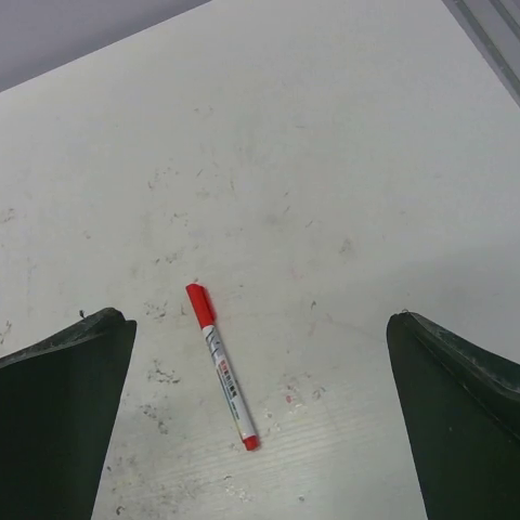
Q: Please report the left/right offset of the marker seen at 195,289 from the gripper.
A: Laterally, the marker seen at 195,289 lies away from the gripper tips by 5.7 cm to the left.
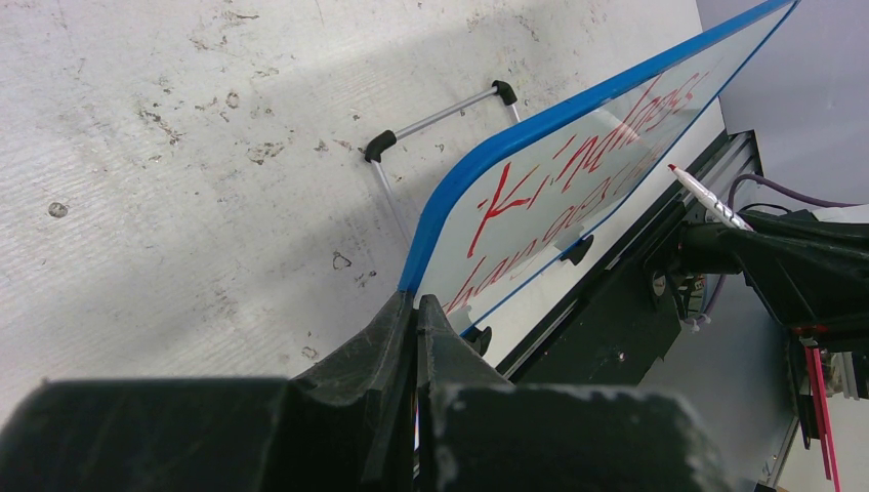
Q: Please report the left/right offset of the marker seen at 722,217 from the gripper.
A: Laterally, the marker seen at 722,217 lies away from the gripper tips by 22.2 cm to the right.
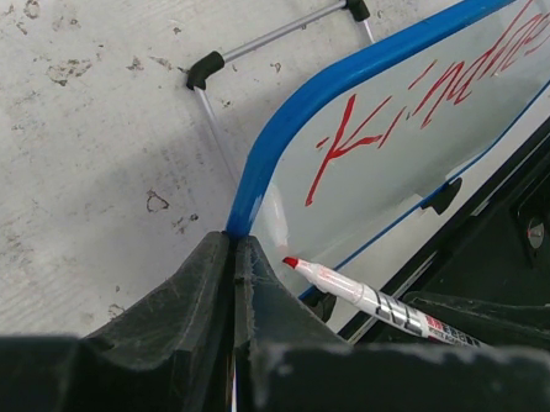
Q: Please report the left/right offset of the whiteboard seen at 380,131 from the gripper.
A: Laterally, the whiteboard seen at 380,131 lies away from the gripper tips by 4.4 cm to the right.
